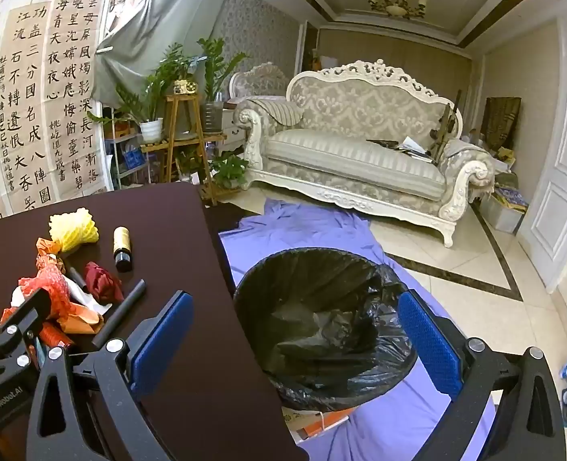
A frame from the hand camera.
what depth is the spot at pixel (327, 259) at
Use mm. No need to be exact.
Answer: It's 428 millimetres away.
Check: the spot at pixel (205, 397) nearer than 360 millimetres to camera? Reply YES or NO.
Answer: YES
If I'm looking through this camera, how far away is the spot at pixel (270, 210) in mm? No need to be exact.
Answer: The depth is 1668 millimetres.
